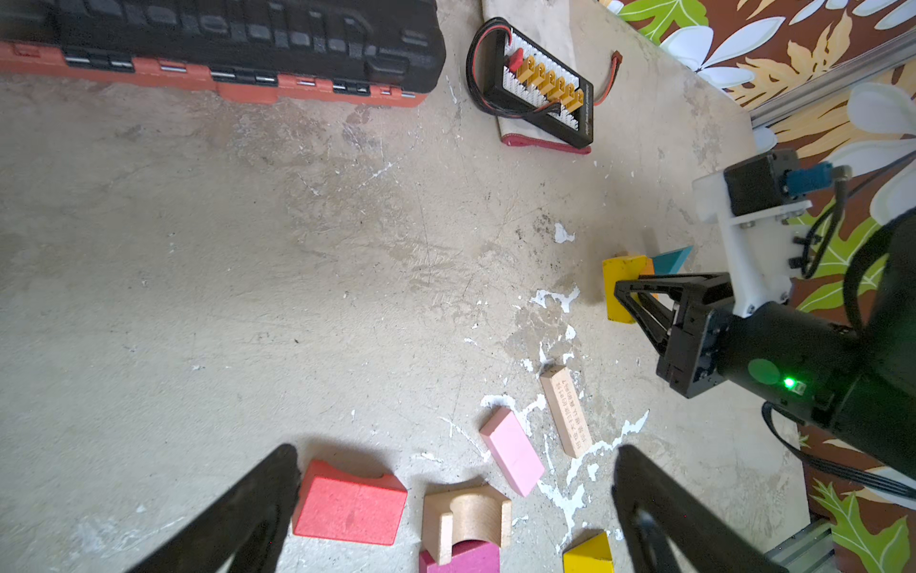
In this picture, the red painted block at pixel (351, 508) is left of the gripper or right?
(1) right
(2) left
2
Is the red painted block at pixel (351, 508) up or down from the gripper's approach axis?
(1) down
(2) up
1
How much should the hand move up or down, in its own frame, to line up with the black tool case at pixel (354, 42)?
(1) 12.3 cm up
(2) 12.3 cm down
1
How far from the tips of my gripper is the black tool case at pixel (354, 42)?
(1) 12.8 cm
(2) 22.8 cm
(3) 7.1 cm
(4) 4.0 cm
2
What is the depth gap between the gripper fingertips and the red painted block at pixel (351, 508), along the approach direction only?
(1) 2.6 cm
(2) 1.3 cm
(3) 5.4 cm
3
